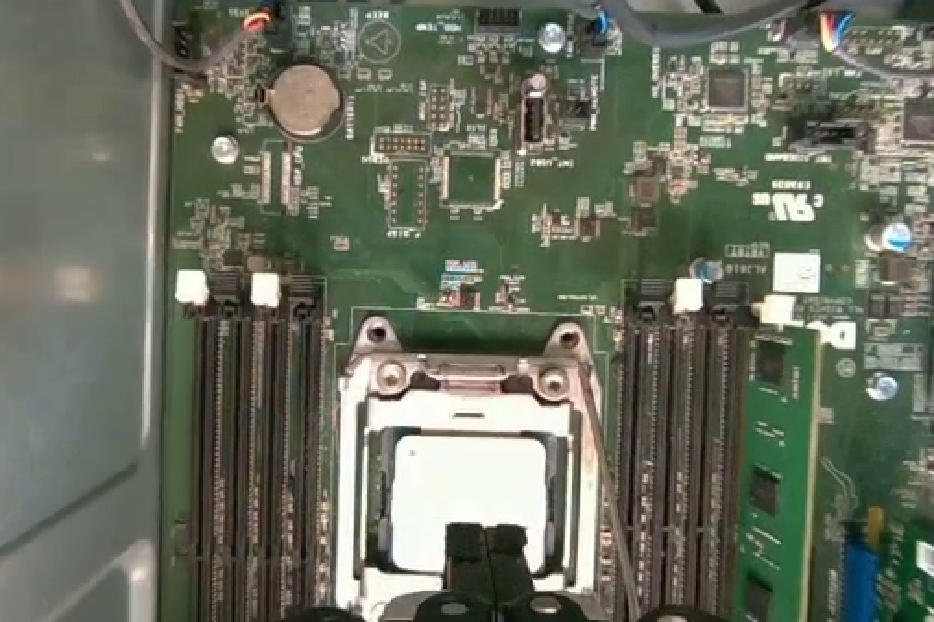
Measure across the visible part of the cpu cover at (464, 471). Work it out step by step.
Actual span ~ 7.9 cm
Endpoints: (338, 468), (611, 475)
Span in the image = sqrt((611 - 338)**2 + (475 - 468)**2) = 273 px
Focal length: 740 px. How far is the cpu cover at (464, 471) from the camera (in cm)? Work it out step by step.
Distance = focal length * actual span / span in the image = 740 * 7.9 / 273 = 21.4 cm
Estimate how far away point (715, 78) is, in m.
0.213
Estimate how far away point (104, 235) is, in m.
0.183
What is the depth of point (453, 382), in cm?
20.9
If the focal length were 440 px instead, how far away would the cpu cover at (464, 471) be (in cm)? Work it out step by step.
Distance = focal length * actual span / span in the image = 440 * 7.9 / 273 = 12.7 cm
